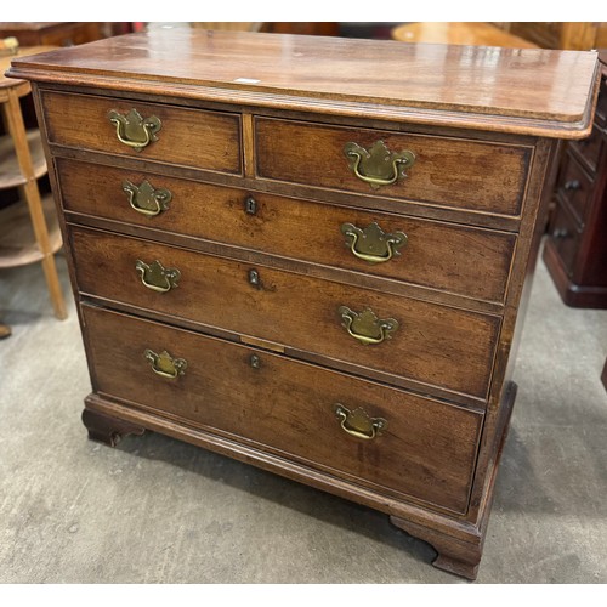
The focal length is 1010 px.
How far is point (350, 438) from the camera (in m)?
1.855
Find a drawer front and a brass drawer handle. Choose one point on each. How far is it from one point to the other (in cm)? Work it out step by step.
Drawer front: at (300, 228), depth ≈ 168.5 cm
Brass drawer handle: at (378, 163), depth ≈ 156.4 cm
Difference in the image plane ≈ 15.2 cm
Depth difference = 168.5 − 156.4 = 12.1 cm
Total distance = √(difference in the image plane² + depth difference²) = √(15.2² + 12.1²) = 19.4 cm
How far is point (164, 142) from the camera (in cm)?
172.1
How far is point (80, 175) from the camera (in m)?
1.837
